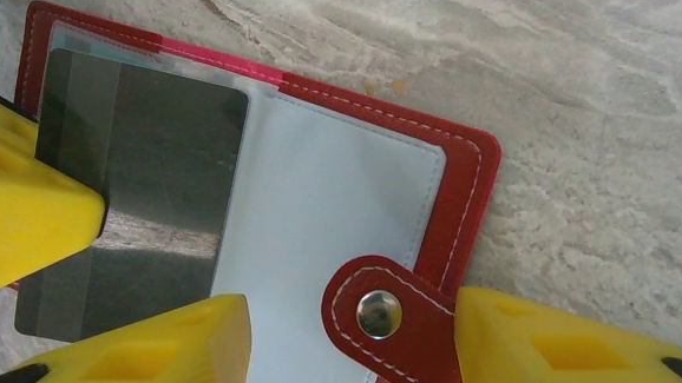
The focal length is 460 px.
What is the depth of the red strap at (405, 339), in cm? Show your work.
Real size ≈ 2.3 cm
Endpoints: (382, 376), (437, 290)
Apparent size = √((437 − 382)² + (376 − 290)²) = 102 px
Distance from the camera = focal length × real size / apparent size = 460 × 2.3 / 102 = 10.4 cm
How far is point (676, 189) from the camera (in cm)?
9.0
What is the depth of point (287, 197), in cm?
12.3
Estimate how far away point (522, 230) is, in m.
0.102
